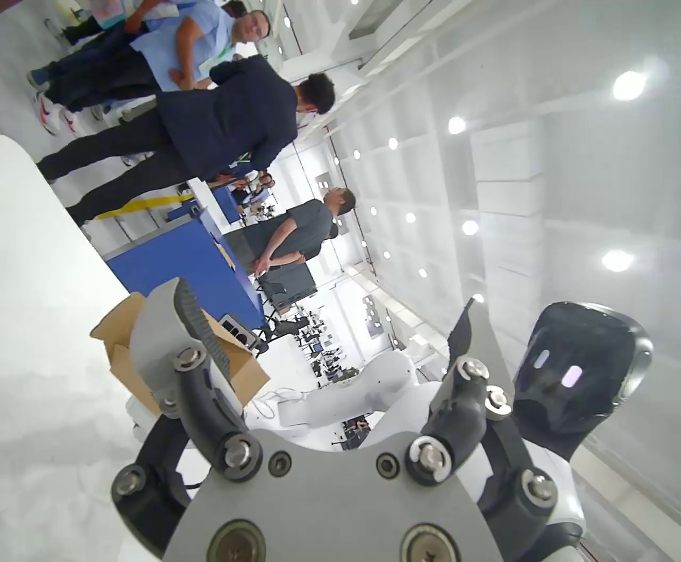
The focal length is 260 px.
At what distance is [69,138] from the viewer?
1705 millimetres

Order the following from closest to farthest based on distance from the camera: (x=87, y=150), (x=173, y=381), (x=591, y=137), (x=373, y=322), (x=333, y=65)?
(x=173, y=381), (x=87, y=150), (x=591, y=137), (x=333, y=65), (x=373, y=322)

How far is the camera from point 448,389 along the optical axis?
0.260 ft

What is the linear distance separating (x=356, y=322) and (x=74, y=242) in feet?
21.68

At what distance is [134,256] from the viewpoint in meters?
1.08

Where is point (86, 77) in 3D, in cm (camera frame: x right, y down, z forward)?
(-166.3, -142.9, 153.6)

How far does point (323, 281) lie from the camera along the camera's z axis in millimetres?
7002

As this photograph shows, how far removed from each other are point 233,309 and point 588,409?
1.31 meters

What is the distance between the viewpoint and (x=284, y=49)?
5.11m

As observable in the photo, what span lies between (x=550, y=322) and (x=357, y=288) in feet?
21.64

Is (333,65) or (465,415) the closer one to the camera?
(465,415)

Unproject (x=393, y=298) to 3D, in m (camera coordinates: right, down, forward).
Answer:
(1.681, 0.287, 6.921)

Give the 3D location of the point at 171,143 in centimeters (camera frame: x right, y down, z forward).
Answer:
(-86.5, -77.8, 132.3)

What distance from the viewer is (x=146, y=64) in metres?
1.54

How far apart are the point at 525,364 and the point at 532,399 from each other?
0.198 feet

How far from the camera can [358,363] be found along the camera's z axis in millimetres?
6797

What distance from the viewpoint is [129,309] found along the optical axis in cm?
16.9

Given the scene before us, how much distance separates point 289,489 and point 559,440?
0.56m

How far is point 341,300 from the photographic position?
689.2cm

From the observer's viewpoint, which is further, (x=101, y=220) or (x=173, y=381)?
(x=101, y=220)

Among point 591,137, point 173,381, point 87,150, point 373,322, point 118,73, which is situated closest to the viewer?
point 173,381

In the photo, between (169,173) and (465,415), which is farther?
(169,173)
